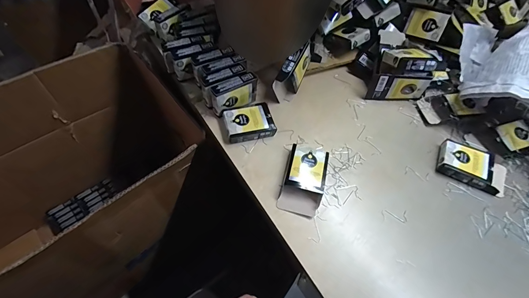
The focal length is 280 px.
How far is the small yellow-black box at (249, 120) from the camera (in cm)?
45.2
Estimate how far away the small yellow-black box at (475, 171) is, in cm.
43.9
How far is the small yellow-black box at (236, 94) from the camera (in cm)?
45.8
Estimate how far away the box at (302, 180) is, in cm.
41.2
